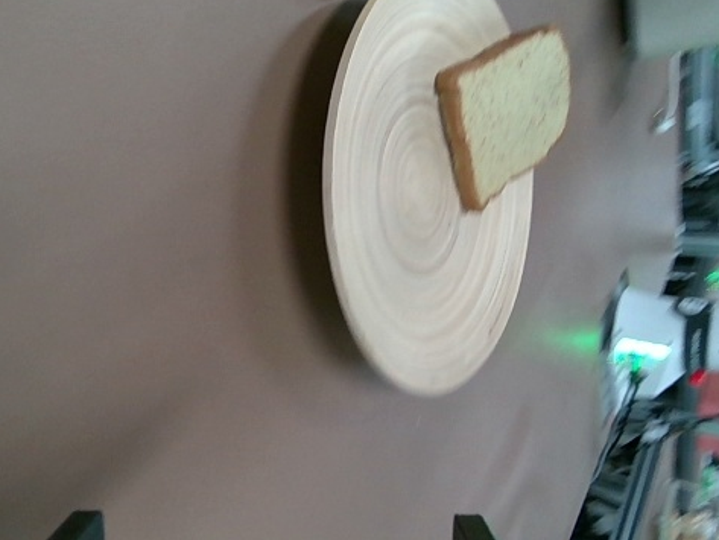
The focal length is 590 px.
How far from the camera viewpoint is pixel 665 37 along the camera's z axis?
939 millimetres

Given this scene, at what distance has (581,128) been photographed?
831 mm

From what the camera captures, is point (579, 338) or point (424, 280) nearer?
point (424, 280)

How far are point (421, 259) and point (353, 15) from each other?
17.7cm

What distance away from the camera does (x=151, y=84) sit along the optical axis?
0.893 ft

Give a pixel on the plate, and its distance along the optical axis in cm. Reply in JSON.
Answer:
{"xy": [420, 236], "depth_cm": 45.3}

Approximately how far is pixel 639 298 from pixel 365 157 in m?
0.83

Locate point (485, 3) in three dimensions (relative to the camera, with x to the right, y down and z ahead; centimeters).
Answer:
(9.9, -20.9, 48.3)

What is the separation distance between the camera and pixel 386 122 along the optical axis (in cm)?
40.9

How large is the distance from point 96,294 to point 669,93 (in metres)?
1.40

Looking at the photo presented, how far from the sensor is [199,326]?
30.1 centimetres

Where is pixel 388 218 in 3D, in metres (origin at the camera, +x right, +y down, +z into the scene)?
(0.019, -0.035, 0.413)

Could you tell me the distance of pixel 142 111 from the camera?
269 mm

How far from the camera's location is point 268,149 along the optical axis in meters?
0.34

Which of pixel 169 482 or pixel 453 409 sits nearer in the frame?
pixel 169 482

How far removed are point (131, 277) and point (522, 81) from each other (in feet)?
1.16

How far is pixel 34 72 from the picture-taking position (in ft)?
0.75

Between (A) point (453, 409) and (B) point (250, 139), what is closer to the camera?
(B) point (250, 139)
